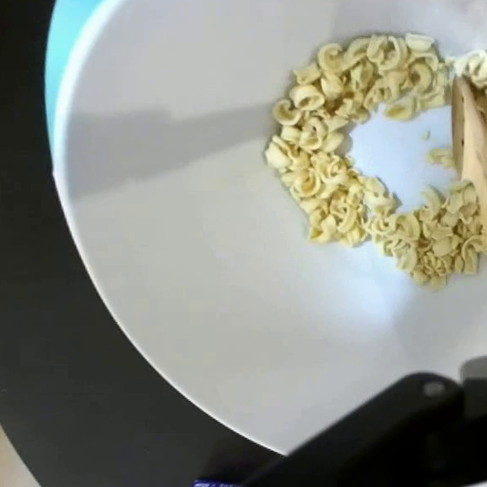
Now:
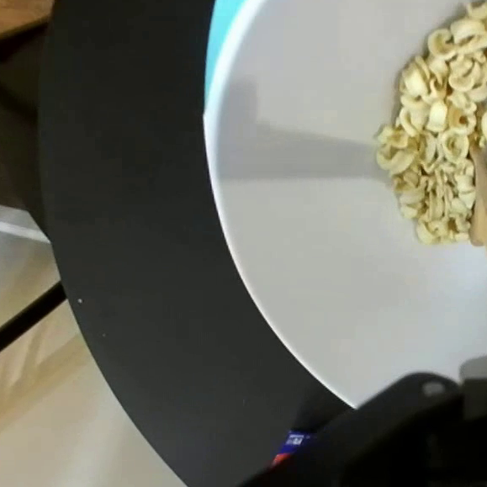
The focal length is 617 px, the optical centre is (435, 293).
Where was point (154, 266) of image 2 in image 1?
[54, 318]
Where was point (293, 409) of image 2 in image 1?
[200, 457]
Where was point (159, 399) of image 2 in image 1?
[65, 457]
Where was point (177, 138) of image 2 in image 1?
hidden
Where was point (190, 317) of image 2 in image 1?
[92, 368]
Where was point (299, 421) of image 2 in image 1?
[206, 470]
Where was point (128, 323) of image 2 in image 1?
[30, 378]
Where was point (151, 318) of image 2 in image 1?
[53, 371]
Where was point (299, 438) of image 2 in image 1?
out of view
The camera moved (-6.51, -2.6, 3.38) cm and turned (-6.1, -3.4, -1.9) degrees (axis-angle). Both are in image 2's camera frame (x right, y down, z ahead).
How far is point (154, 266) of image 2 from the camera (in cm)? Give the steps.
Match in image 1: (54, 318)
Lens distortion: small
With the camera's turn undone = (54, 318) rotated by (6.1, 3.4, 1.9) degrees = (103, 241)
Disparity in x = 103 − 154 = -51 px
Pixels from centre = 103 − 435 = -332 px
Depth = (focal length × move right − pixels from centre × move ahead) / disparity = (617 × (-6.51) − (-332) × 3.38) / (-51) = (-4016.67 − (-1122.16)) / (-51) = -2894.51 / (-51) = 56.8 cm
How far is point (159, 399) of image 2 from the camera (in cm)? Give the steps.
Match in image 1: (65, 457)
Lens distortion: small
With the camera's turn undone = (65, 457) rotated by (6.1, 3.4, 1.9) degrees = (116, 373)
Disparity in x = 116 − 159 = -43 px
Pixels from centre = 116 − 435 = -319 px
Depth = (focal length × move right − pixels from centre × move ahead) / disparity = (617 × (-6.51) − (-319) × 3.38) / (-43) = (-4016.67 − (-1078.22)) / (-43) = -2938.45 / (-43) = 68.3 cm
